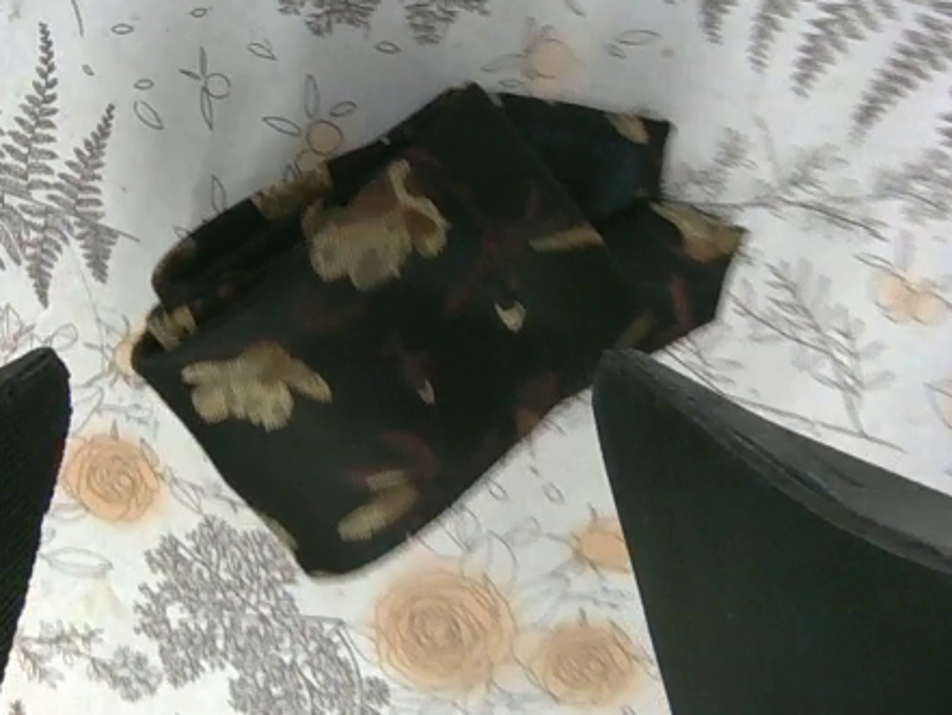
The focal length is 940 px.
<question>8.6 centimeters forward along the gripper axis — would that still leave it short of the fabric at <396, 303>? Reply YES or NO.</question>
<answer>NO</answer>
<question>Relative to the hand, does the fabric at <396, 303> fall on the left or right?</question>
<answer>right</answer>
